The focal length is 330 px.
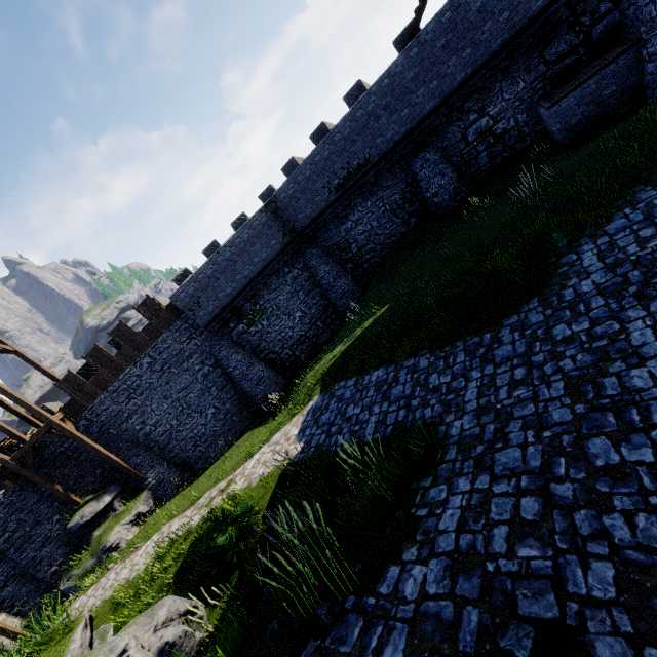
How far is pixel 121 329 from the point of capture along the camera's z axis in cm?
1906

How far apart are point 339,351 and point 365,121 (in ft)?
36.7

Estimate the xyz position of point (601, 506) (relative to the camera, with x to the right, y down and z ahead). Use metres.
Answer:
(2.95, 1.93, 3.55)

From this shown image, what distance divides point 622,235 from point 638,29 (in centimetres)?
964

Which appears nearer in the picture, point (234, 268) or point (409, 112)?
point (409, 112)

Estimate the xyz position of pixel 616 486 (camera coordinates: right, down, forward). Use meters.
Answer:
(3.19, 1.75, 3.64)

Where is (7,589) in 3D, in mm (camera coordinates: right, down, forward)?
(-17166, 13980, 17578)

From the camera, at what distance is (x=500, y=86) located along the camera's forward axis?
14.1m

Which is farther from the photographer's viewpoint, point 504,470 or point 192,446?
point 192,446

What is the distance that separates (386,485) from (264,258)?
16.7m

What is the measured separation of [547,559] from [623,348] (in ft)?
11.4

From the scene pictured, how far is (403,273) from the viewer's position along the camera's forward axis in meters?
15.3

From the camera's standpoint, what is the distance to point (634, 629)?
2.68 m

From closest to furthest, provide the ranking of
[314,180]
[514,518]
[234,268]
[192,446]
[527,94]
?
[514,518] < [527,94] < [314,180] < [234,268] < [192,446]

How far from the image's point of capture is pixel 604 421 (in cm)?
432

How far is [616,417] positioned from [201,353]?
20067 mm

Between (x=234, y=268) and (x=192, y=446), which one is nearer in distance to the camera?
(x=234, y=268)

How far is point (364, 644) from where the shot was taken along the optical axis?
3.43 meters

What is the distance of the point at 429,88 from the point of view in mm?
14391

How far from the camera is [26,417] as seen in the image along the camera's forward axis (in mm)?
20641

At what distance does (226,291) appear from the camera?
20.0 m

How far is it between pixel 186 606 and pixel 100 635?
586cm

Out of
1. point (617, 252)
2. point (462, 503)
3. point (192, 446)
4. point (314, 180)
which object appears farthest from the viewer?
point (192, 446)
